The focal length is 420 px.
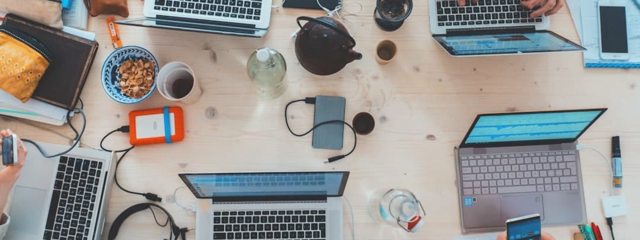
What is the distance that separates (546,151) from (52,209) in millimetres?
1200

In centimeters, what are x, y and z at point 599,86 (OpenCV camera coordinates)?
(74, -9, 110)

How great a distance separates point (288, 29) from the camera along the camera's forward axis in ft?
3.59

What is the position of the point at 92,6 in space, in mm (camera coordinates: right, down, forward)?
(-572, -286, 1045)

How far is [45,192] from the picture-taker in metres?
0.97

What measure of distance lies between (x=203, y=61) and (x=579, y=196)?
1014mm

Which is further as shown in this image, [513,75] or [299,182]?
[513,75]

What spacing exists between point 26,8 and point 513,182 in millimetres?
1270

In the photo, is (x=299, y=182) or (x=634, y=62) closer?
(x=299, y=182)

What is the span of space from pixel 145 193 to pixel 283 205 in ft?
1.15

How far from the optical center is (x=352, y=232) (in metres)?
1.03

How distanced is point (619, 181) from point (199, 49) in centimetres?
113

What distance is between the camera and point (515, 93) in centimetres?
110

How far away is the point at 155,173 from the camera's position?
1.05 metres

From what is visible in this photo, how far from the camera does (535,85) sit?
1101 millimetres

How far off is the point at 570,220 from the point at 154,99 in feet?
3.58

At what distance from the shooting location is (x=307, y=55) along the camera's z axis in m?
0.96

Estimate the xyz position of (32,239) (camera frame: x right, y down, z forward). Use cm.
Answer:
(-66, 27, 95)

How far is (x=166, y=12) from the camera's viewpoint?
102cm

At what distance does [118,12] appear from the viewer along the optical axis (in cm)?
107
